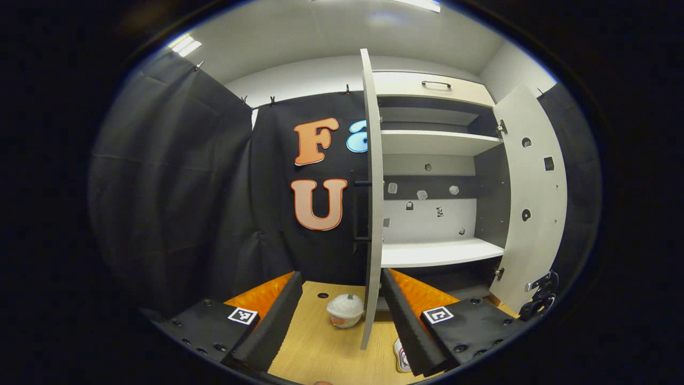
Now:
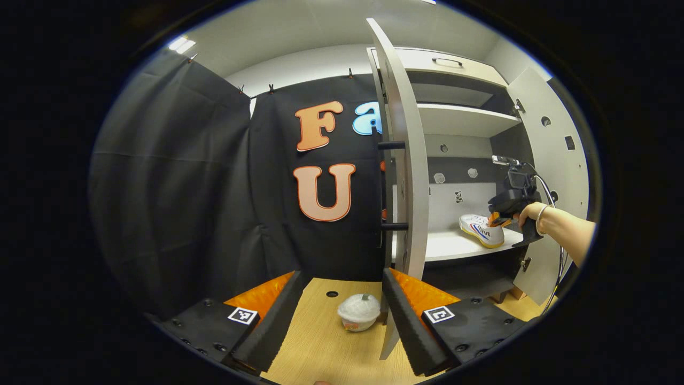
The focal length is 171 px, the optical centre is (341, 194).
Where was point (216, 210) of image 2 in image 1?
[219, 216]
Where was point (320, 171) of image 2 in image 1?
[315, 184]
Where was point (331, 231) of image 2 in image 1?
[323, 239]
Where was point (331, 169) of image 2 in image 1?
[325, 183]
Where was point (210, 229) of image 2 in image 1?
[214, 233]
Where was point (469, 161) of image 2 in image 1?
[452, 179]
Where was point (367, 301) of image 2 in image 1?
[352, 300]
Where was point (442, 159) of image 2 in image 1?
[425, 177]
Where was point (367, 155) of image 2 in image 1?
[358, 172]
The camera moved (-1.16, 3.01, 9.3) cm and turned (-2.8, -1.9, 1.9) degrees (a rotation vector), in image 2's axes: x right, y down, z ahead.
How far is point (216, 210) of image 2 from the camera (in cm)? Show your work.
In image 1: (219, 216)
Lens distortion: too large to triangulate
Depth ≈ 64.7 cm
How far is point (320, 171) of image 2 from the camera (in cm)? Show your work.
In image 1: (315, 184)
Lens distortion: small
Corrected for the turn = (315, 184) rotated by (2.8, 1.9, -1.9) degrees = (320, 176)
Disparity in y = 176 - 171 = 5 px, too small to triangulate
Depth ≈ 87.2 cm
